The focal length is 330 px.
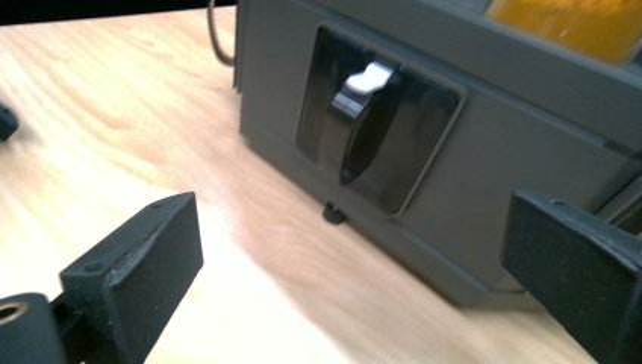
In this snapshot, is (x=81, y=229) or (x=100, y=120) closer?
(x=81, y=229)

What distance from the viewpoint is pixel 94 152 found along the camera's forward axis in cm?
19.6

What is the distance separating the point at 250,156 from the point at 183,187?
0.046m

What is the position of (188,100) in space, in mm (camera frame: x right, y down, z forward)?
(-100, -61, 249)

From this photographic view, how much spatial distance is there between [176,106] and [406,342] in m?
0.213

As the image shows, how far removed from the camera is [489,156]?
12.7cm

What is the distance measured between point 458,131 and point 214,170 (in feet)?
0.456

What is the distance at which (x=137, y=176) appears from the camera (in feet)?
0.616

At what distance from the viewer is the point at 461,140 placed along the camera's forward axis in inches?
5.18

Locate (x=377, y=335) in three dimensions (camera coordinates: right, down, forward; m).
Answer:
(0.025, 0.068, 0.146)

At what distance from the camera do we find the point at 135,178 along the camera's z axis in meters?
0.186

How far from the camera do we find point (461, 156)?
134mm

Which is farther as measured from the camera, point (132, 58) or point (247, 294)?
point (132, 58)

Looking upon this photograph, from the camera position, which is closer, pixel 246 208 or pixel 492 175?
pixel 492 175

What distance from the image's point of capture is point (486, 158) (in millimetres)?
128

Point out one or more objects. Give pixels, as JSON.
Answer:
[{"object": "grey rack", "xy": [530, 144]}]

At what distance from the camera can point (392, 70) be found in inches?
5.32

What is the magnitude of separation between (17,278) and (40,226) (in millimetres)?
27
